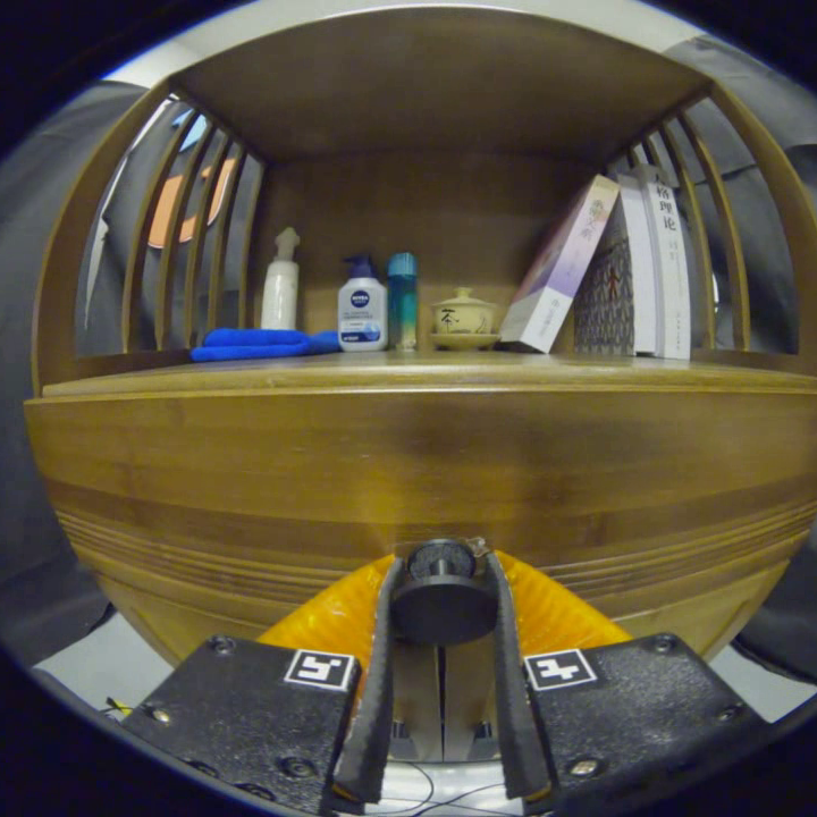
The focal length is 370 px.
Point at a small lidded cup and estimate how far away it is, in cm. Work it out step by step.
Position in the image: (465, 319)
Edge pixels: (432, 318), (496, 318)
Size in pixels = 496 - 432 = 64 px
Actual size: about 8.1 cm
Distance = focal length * actual size / size in pixels = 370 * 8.1 / 64 = 46.8 cm
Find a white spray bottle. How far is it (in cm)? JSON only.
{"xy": [279, 283], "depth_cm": 43.0}
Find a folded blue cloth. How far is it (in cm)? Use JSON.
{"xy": [259, 342], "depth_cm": 36.1}
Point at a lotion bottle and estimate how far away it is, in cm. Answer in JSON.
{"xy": [362, 306], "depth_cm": 45.2}
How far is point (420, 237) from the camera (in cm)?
46.5
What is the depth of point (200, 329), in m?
0.34
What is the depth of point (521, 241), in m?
0.47
